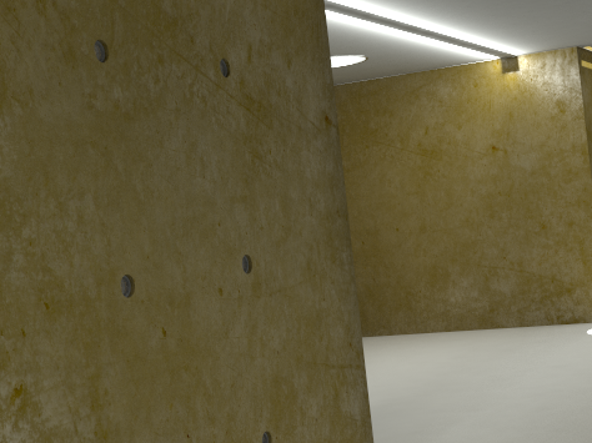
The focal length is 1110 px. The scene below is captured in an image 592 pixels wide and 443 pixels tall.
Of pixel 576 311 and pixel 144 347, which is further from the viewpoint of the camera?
pixel 576 311

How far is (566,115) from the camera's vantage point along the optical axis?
42.6 ft

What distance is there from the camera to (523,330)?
13094mm

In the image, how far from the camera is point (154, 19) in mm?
5127

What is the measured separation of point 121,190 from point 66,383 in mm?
877

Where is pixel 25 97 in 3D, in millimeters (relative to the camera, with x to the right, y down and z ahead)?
(-1023, -472, 4316)

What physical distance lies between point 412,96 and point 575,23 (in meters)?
3.17

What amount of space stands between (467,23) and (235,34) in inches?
199

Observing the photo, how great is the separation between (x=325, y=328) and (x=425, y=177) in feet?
25.4

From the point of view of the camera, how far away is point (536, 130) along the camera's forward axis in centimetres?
1316

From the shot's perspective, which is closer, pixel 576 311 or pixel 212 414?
pixel 212 414

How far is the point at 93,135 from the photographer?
4.65 meters

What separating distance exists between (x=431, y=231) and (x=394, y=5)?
5.24 m

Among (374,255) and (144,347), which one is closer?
(144,347)

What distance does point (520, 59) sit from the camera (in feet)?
43.3

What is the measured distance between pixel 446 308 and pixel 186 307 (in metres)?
9.03

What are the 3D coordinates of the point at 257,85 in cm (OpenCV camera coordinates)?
(-20, -73, 593)

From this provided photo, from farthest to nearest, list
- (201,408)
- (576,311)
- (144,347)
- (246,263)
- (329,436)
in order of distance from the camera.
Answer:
(576,311) > (329,436) > (246,263) > (201,408) > (144,347)

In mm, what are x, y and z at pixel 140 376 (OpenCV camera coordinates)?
(-653, 654, 4783)

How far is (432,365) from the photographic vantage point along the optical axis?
11.2 meters

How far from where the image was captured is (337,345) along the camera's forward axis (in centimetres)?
647

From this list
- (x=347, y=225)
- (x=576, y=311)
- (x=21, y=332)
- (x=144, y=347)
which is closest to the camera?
(x=21, y=332)

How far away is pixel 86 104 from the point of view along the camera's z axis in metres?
4.64
